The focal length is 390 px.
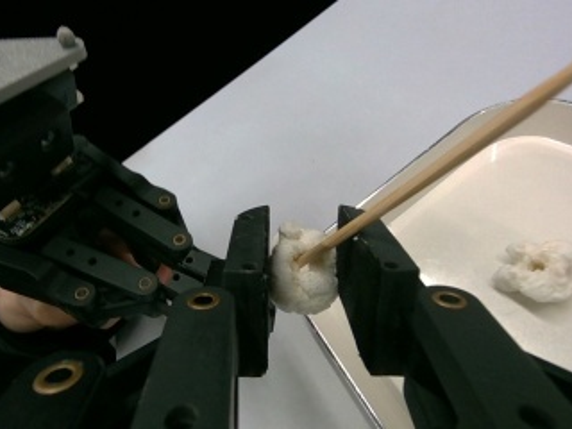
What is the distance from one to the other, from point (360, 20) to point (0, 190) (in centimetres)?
38.1

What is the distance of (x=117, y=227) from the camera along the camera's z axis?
0.163 metres

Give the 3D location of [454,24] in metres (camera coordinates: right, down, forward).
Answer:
(0.131, -0.149, 0.306)

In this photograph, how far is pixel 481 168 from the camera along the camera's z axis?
0.650ft

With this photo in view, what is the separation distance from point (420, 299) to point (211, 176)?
29.0cm

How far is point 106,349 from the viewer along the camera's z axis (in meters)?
0.242

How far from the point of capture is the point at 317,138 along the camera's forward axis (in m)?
0.297

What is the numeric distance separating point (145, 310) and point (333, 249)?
85 millimetres

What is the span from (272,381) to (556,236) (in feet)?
0.440

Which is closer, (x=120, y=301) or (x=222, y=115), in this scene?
(x=120, y=301)

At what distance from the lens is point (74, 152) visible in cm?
16.0

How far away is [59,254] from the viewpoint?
0.143 m

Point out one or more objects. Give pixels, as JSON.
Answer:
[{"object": "stick", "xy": [465, 143]}]

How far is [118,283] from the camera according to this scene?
13.9 cm

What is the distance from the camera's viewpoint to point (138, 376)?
0.063 meters

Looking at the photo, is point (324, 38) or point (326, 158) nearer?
point (326, 158)

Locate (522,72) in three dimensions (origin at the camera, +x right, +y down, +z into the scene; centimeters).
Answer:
(14.0, -8.4, 23.3)

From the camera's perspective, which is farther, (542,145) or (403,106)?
(403,106)
